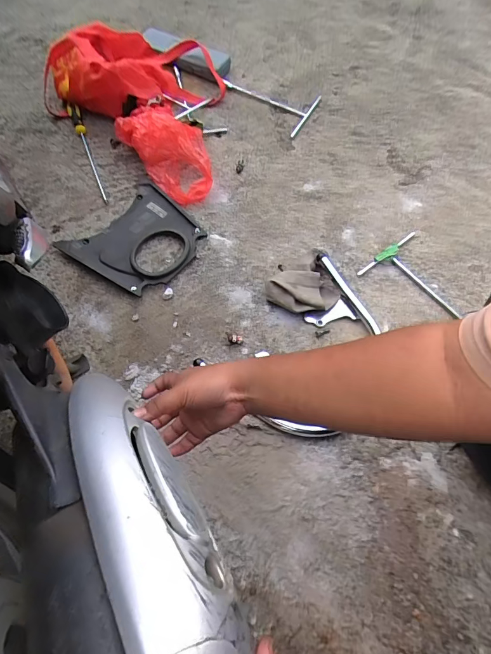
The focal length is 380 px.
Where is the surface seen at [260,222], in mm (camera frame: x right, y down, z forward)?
(35, -244, 891)

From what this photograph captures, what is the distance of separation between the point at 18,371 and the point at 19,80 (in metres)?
1.051

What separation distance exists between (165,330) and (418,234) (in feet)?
1.991

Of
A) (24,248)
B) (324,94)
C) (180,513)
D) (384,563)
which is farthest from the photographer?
(324,94)

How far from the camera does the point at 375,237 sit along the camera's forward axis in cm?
88.0

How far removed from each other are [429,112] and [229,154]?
577 mm

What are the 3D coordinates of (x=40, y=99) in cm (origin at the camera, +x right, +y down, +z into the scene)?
(-55.2, -61.6, 103.7)

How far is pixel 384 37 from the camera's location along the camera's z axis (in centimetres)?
120.5

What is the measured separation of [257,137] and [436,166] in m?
0.465

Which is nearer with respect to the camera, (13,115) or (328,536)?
(328,536)

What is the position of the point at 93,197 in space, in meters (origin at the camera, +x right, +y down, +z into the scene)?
(-0.364, -0.311, 0.921)

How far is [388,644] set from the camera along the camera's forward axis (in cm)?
58.3

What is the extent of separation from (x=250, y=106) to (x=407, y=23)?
2.469 ft

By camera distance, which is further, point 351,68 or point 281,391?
point 351,68

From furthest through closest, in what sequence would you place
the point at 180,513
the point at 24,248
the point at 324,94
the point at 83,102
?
the point at 324,94
the point at 83,102
the point at 24,248
the point at 180,513

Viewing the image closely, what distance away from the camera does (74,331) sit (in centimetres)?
78.6

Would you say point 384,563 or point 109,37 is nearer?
point 384,563

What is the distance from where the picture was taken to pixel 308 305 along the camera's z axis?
0.769 meters

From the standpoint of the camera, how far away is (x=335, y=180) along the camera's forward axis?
0.951 metres

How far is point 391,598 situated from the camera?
0.607 metres

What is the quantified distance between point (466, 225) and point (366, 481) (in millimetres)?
634

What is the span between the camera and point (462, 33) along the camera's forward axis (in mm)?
1250

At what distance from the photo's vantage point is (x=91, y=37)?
99.5cm
